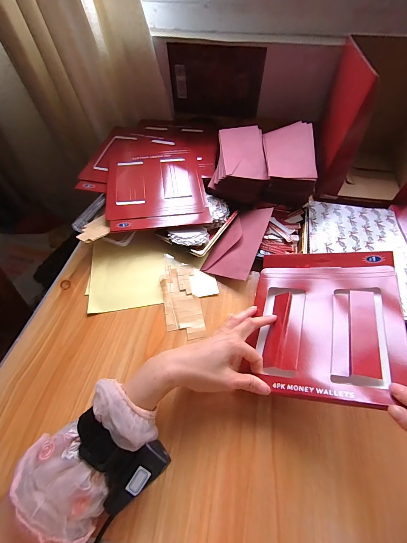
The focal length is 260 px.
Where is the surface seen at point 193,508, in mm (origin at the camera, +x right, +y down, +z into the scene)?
(-11, 263, 286)

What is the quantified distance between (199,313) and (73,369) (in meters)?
0.204

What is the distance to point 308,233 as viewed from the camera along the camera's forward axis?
0.504 metres

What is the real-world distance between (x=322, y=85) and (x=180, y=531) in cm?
90.6

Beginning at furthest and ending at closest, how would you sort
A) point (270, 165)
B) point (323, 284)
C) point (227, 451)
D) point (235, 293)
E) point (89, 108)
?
point (89, 108) → point (270, 165) → point (235, 293) → point (323, 284) → point (227, 451)

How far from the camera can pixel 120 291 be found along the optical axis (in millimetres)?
455

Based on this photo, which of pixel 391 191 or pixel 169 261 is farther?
pixel 391 191

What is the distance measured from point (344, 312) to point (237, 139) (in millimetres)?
441

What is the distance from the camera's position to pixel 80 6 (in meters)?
0.547

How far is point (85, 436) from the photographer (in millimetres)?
268

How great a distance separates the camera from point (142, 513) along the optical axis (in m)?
0.282

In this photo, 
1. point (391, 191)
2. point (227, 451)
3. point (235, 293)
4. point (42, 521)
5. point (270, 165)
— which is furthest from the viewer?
point (391, 191)

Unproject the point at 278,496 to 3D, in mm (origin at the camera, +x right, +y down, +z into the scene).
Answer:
(85, 255, 292)

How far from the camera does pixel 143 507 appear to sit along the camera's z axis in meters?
0.285

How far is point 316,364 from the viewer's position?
1.061ft

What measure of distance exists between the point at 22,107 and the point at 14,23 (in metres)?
0.254

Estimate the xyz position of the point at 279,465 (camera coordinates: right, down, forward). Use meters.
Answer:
(0.091, 0.232, 0.310)

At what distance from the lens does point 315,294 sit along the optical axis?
1.302ft

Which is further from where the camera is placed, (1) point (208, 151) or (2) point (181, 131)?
(2) point (181, 131)

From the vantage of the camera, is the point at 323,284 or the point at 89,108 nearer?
the point at 323,284

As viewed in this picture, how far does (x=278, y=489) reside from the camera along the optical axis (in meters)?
0.296

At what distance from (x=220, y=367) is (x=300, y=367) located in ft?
0.349

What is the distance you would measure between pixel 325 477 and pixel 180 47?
85.6 centimetres
